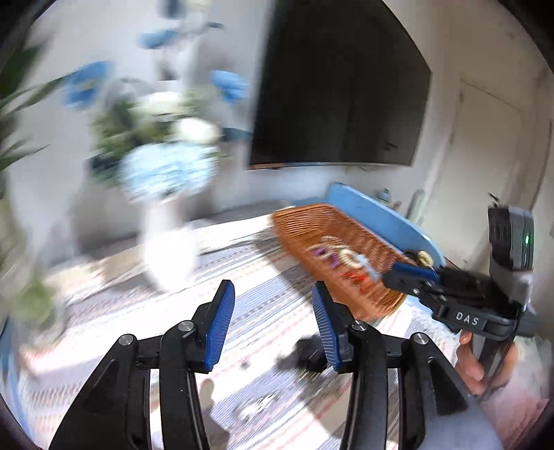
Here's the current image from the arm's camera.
1. How far apart, point to point, are pixel (391, 74) and the basket at (305, 221)?
[a] 772 millimetres
[b] 1641 millimetres
[c] 1125 millimetres
[d] 529 millimetres
d
2. From where the camera is, is the basket at (305, 221) the more distant one compared to the patterned cloth at (145, 322)?
[a] No
[b] Yes
b
3. What is the depth value of pixel (109, 281)?
[a] 393 millimetres
[b] 273 millimetres
b
4. Measure the straight-line distance from pixel (109, 281) to pixel (392, 372).
[a] 931 millimetres
[b] 481 millimetres
b
5. what depth is pixel (274, 386) at
[a] 212 millimetres
[b] 440 millimetres
[c] 102 millimetres
[d] 49 millimetres
a
6. How much more distant than pixel (100, 240) is pixel (391, 74)?
[a] 35 millimetres
[b] 65 millimetres
[c] 122 millimetres
c
